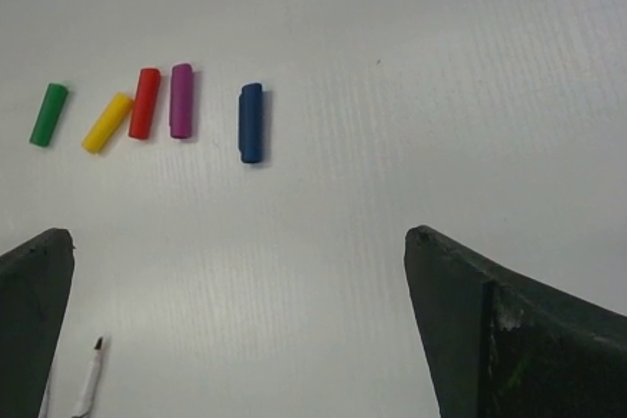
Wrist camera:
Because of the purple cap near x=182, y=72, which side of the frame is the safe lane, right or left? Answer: right
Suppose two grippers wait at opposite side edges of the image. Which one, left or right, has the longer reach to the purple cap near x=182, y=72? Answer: right
